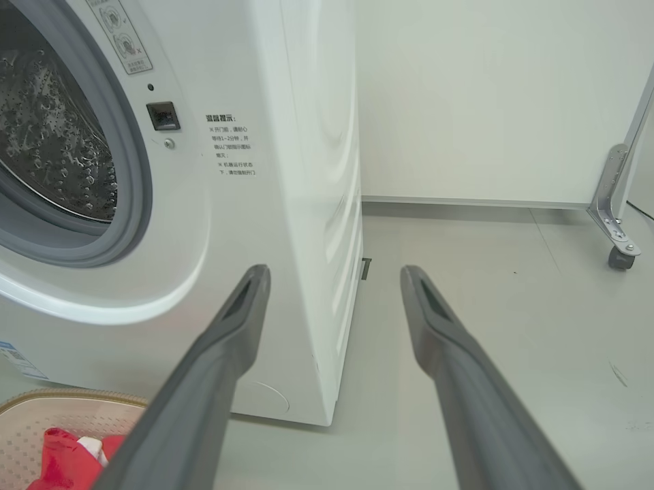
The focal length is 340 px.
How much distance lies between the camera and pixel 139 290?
0.392 metres

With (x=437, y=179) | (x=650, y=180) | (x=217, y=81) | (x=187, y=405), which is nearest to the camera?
(x=187, y=405)

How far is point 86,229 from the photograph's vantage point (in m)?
0.427

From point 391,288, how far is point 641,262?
1.966ft

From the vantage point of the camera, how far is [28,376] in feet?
2.007

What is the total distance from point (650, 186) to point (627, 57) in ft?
1.971

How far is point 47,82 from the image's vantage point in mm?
610

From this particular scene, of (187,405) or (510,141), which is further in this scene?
(510,141)

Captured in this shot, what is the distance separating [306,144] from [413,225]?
0.702 meters

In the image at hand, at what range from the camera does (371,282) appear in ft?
2.570

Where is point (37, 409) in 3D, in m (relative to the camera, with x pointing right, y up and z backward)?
(-0.411, -0.232, -0.431)

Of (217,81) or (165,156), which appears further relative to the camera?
(165,156)

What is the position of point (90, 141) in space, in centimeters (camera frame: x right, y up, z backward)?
(-47.5, 20.7, -65.8)

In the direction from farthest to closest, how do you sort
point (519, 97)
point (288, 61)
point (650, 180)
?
point (650, 180) → point (519, 97) → point (288, 61)

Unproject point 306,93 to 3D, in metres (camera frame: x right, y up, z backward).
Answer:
(-0.020, 0.136, -0.307)

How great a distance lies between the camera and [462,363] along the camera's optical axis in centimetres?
7.3

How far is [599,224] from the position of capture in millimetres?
822

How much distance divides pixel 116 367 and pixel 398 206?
33.37 inches

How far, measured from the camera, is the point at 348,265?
584 millimetres

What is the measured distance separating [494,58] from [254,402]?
0.812 meters

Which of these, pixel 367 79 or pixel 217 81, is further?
pixel 367 79

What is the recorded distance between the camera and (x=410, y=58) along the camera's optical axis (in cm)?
74.5

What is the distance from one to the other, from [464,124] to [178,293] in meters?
0.734
